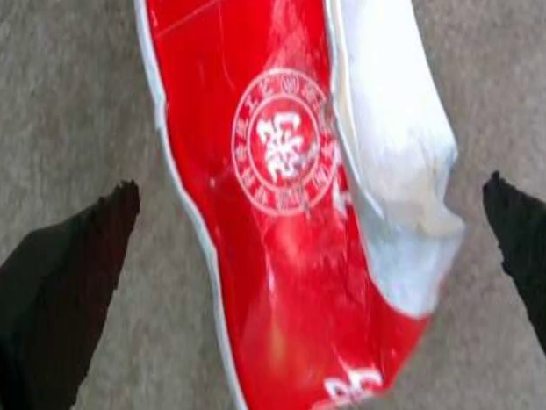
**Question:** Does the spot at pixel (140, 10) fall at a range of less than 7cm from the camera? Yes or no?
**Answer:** no

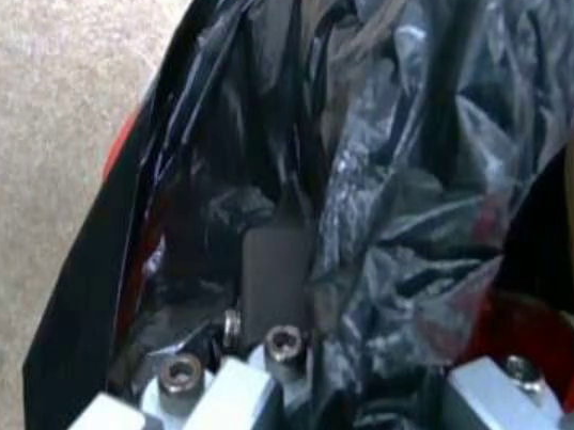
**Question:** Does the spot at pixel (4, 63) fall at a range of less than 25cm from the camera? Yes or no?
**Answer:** no

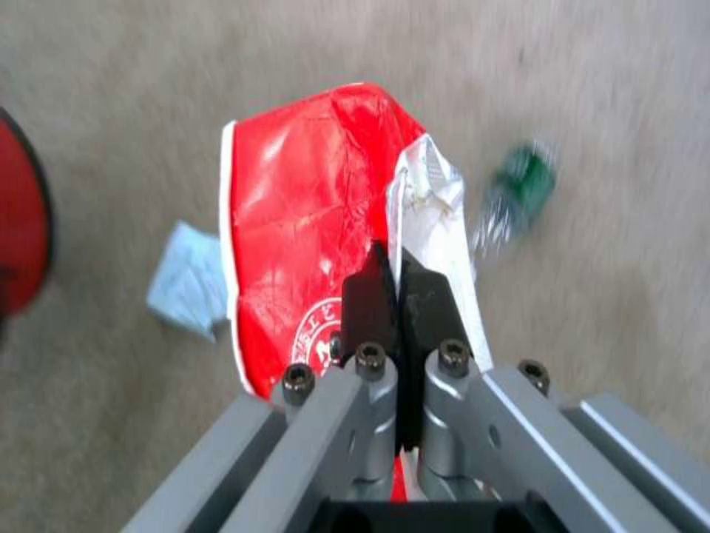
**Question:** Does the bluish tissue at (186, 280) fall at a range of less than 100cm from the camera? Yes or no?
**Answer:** yes

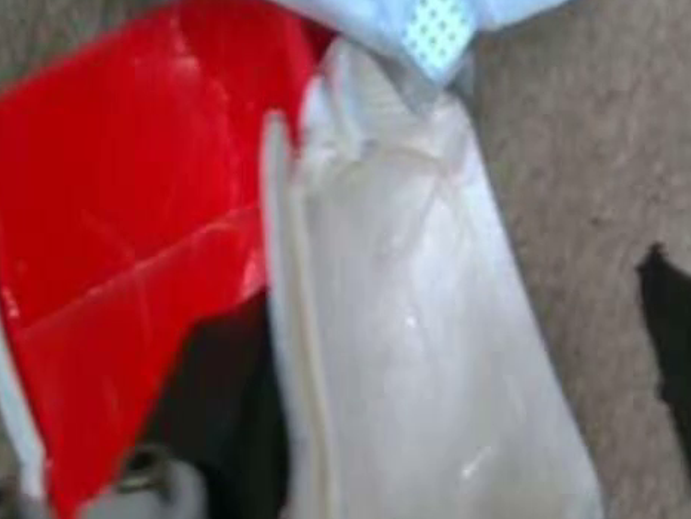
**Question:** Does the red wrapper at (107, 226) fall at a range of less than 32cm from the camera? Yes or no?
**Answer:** yes

